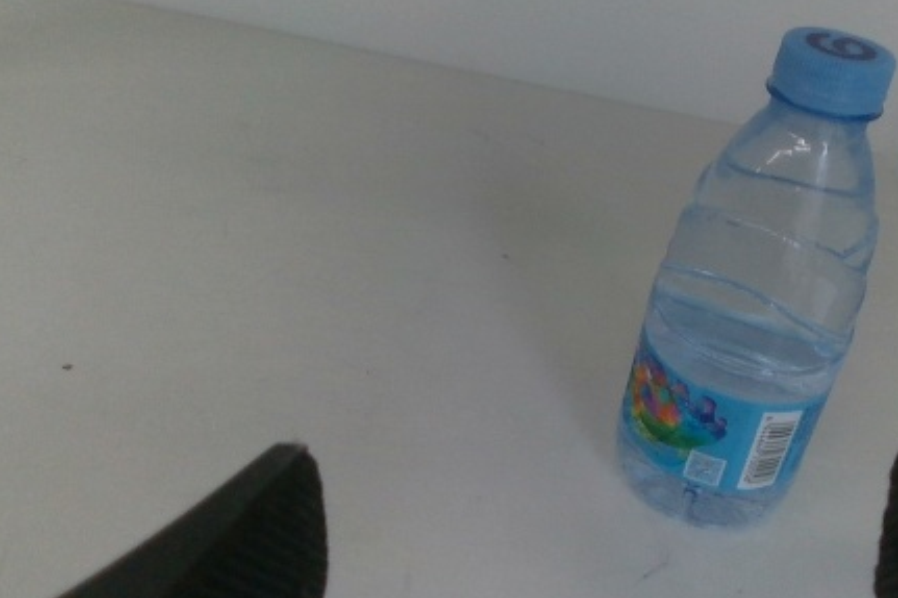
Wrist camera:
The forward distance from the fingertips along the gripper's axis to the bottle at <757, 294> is 14.5 centimetres.
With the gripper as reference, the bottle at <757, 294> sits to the right.
